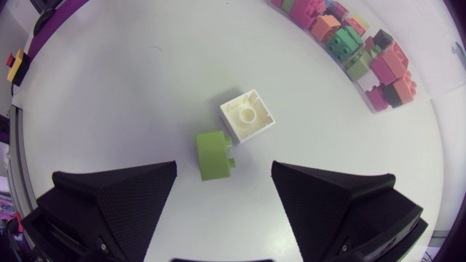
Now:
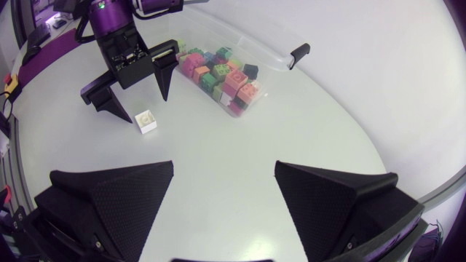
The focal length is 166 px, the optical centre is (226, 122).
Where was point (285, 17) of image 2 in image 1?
out of view
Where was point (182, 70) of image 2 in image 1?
[288, 14]
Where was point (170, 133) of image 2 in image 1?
[291, 139]
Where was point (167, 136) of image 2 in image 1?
[286, 146]
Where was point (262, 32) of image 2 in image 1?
out of view
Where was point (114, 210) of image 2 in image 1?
on the gripper
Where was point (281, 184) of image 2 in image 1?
on the gripper
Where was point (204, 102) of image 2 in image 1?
[333, 77]
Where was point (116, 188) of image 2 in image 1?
on the gripper
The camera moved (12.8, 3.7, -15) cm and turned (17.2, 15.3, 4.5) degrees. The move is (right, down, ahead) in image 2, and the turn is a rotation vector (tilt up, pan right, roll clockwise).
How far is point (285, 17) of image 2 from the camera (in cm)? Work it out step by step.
In image 1: out of view, so can't triangulate
Depth by eye ~ 49.8 cm
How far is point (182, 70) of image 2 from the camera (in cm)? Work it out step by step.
In image 1: (288, 14)
Lens distortion: too large to triangulate
Depth by eye ~ 38.2 cm
